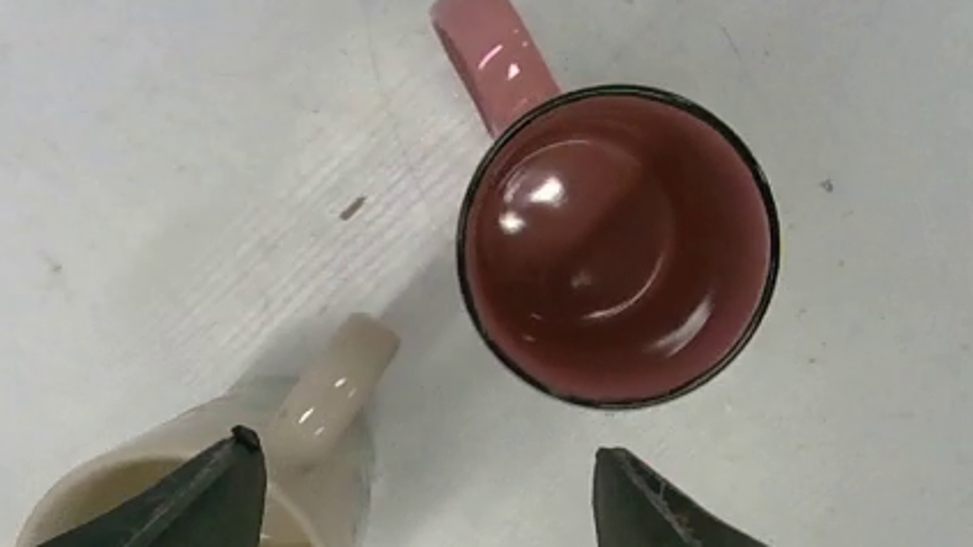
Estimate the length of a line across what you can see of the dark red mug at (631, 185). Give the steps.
True size ~ 7.9 cm
Edges: (462, 202), (762, 173)
Size in the image = sqrt((762 - 462)**2 + (202 - 173)**2) = 301 px
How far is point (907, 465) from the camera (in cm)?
36.8
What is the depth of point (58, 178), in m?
0.36
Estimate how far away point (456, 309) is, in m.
0.36
